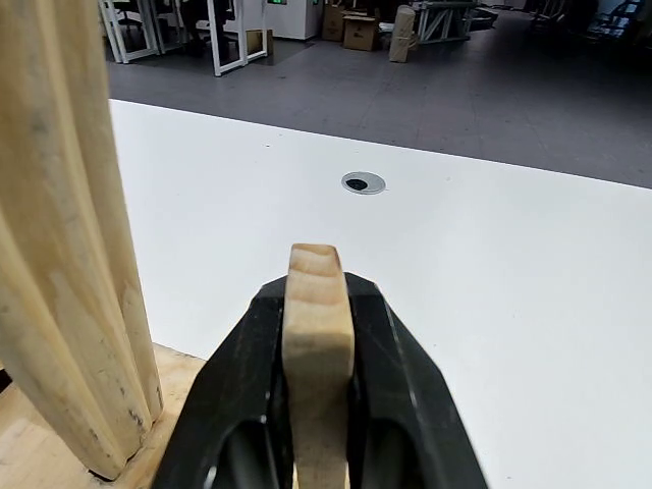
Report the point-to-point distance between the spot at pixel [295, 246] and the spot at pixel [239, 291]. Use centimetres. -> 18.7
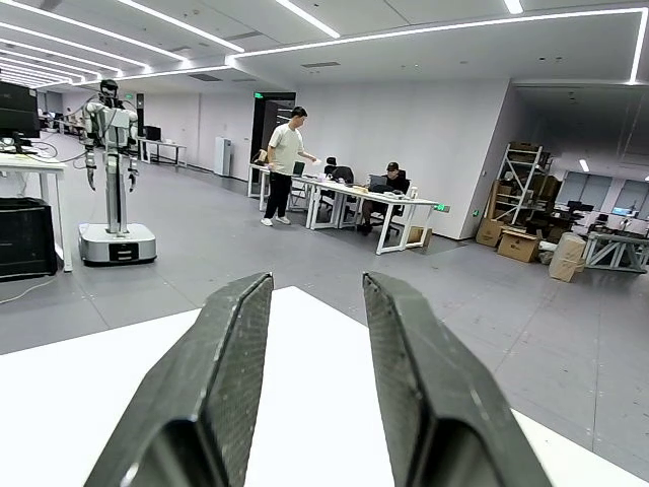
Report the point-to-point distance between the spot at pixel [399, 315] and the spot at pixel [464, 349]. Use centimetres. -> 1.5
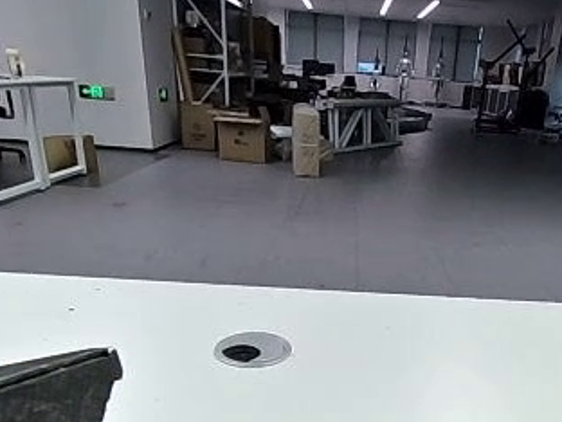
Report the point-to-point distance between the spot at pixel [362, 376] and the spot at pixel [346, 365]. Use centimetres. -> 1.9
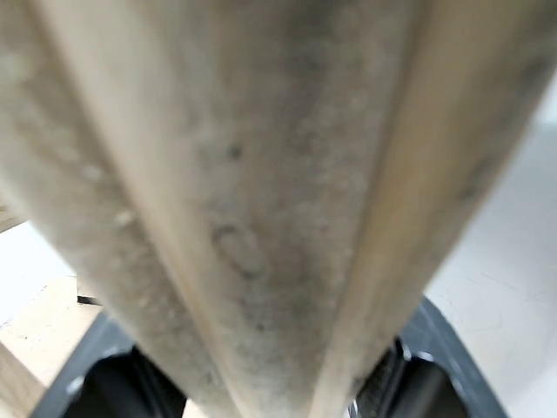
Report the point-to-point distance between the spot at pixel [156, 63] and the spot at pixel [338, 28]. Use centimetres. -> 2.2
